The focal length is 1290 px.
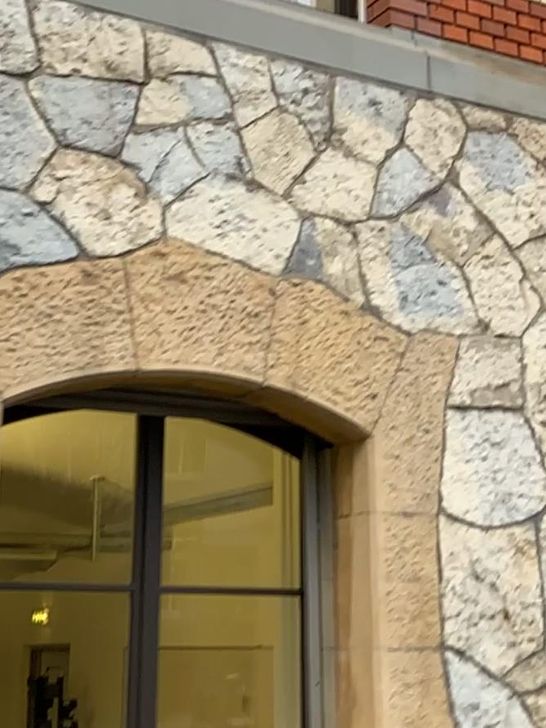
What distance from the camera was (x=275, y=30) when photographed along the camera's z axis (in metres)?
4.61

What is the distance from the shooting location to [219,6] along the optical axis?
4.54 meters

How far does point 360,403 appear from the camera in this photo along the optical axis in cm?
445

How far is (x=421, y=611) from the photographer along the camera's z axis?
4352 mm

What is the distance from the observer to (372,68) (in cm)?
478

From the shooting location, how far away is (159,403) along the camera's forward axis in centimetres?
427

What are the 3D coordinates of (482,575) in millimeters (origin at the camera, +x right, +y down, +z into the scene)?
(731, 732, 4586)

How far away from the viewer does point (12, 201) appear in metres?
3.99

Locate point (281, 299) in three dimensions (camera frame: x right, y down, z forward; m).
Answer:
(0.03, -0.22, 4.38)

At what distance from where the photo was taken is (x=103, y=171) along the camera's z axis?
4.17 metres

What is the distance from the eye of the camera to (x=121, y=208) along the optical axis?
13.7ft
